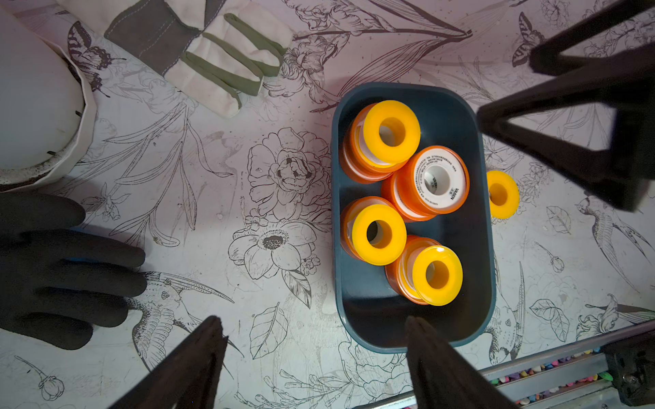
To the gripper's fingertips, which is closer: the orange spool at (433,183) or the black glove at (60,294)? the orange spool
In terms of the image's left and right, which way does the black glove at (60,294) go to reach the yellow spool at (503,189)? right
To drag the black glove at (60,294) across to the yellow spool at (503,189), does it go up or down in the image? up
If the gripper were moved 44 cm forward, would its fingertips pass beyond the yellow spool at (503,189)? yes
